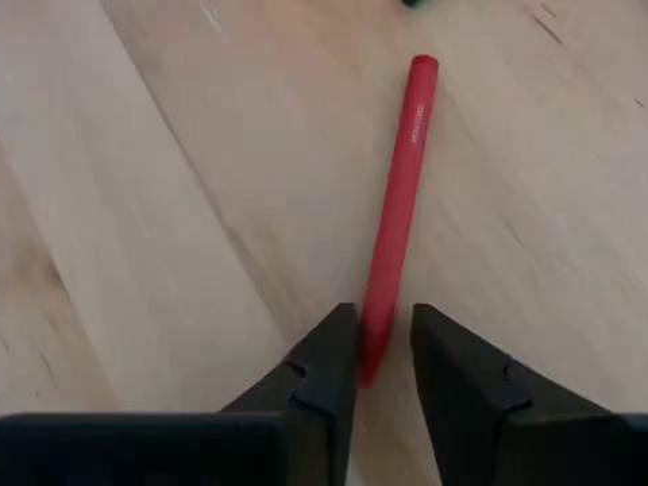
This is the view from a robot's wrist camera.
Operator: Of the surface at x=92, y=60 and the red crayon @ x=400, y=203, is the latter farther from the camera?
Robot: no
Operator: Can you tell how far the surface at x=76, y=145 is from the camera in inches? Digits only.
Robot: 5.0
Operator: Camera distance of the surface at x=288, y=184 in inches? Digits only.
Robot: 4.6
